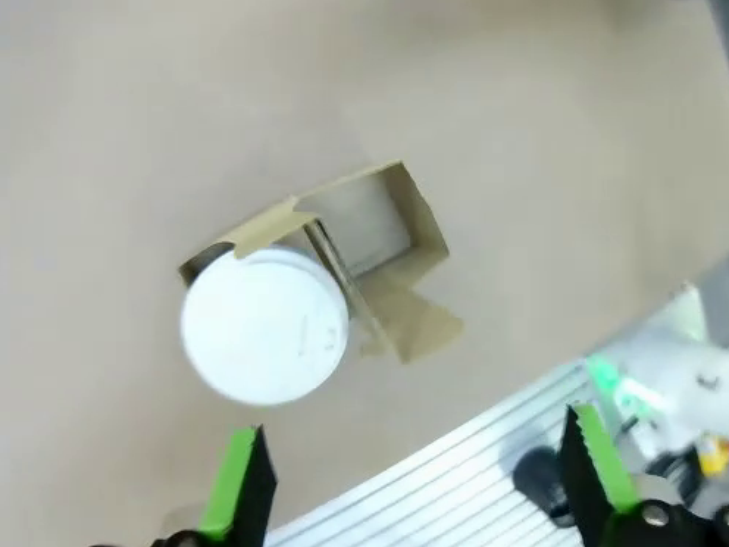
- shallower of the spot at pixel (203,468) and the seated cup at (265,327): The seated cup at (265,327)
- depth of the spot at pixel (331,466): 48.4 cm
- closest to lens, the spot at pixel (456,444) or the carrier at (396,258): The carrier at (396,258)
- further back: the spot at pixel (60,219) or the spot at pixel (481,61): The spot at pixel (481,61)
